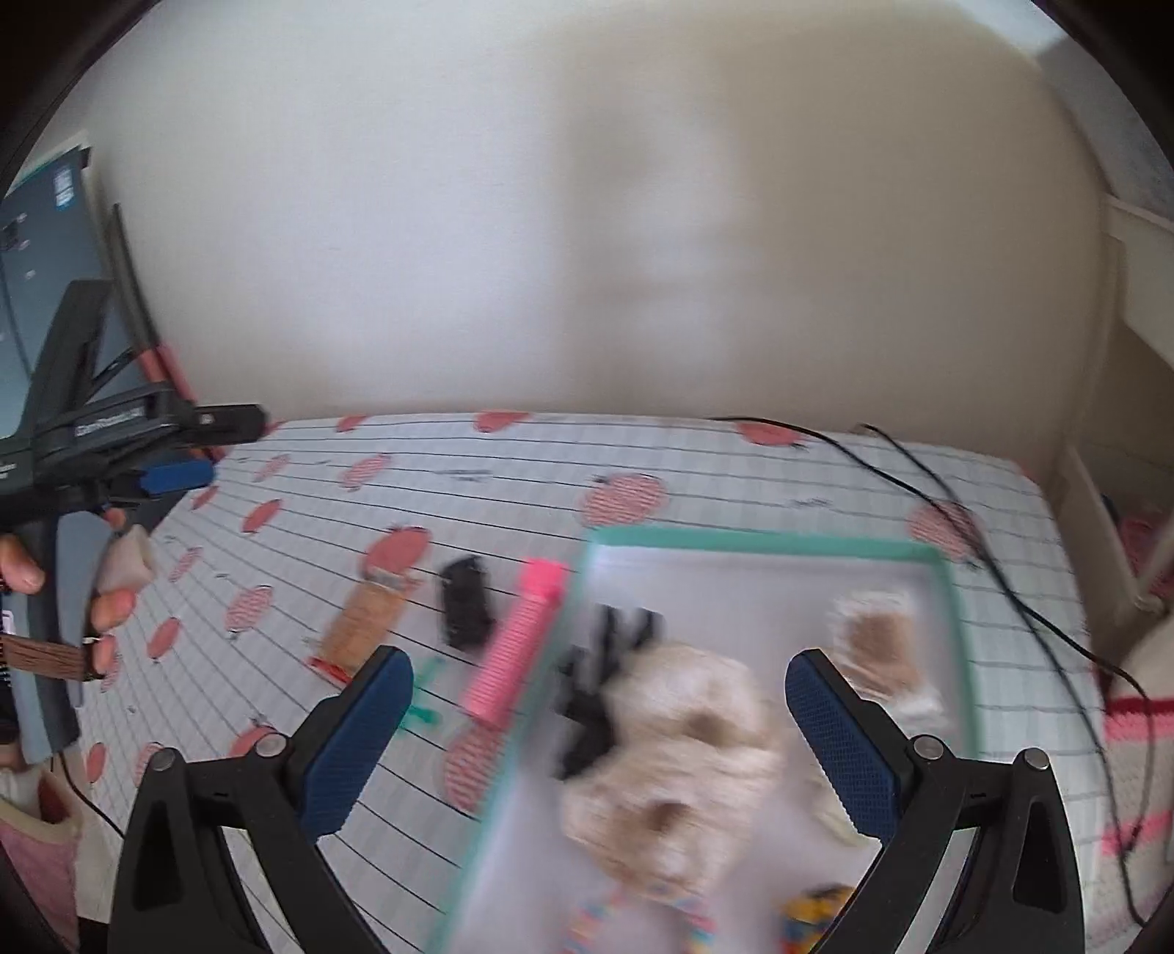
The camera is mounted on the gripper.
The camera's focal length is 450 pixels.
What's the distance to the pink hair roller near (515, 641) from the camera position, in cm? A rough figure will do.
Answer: 24 centimeters.
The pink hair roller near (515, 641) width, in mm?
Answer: Around 27 millimeters, I'd say.
